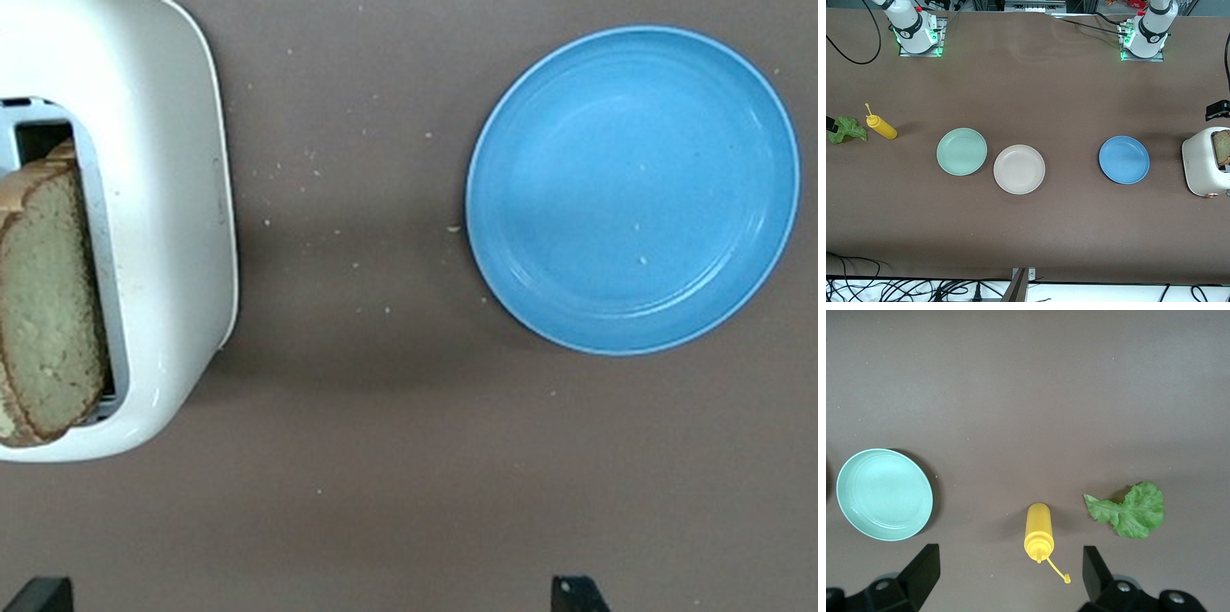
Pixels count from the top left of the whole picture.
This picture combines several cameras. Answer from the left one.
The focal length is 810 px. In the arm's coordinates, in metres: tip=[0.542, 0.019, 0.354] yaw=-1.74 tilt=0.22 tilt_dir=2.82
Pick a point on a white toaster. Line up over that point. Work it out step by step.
White toaster: pixel (161, 134)
Going straight down, the gripper lands at: (367, 215)
Gap right in the picture ≈ -0.086 m
Gap up in the picture ≈ 0.069 m
Picture right, in the arm's axes = (cos(yaw), sin(yaw)) = (cos(-1.74), sin(-1.74)) = (-0.168, -0.986)
Picture up, in the arm's axes = (-sin(yaw), cos(yaw)) = (0.986, -0.168)
Move = gap right × picture right + gap up × picture up = -0.086 × (-0.168, -0.986) + 0.069 × (0.986, -0.168) = (0.082, 0.073) m
Target = tip + move = (0.542, 0.019) + (0.082, 0.073) = (0.624, 0.092) m
Distance to move = √(0.082² + 0.073²) = 0.110 m
Already lined up (within 0.02 m)? 0.110 ≥ 0.02, so no
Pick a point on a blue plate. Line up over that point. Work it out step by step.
Blue plate: pixel (635, 188)
Going straight down, the gripper lands at: (367, 215)
Gap right in the picture ≈ 0.166 m
Gap up in the picture ≈ 0.016 m
Picture right, in the arm's axes = (cos(yaw), sin(yaw)) = (cos(-1.74), sin(-1.74)) = (-0.168, -0.986)
Picture up, in the arm's axes = (-sin(yaw), cos(yaw)) = (0.986, -0.168)
Move = gap right × picture right + gap up × picture up = 0.166 × (-0.168, -0.986) + 0.016 × (0.986, -0.168) = (-0.012, -0.166) m
Target = tip + move = (0.542, 0.019) + (-0.012, -0.166) = (0.530, -0.147) m
Distance to move = √((-0.012)² + (-0.166)²) = 0.166 m
Already lined up (within 0.02 m)? 0.166 ≥ 0.02, so no
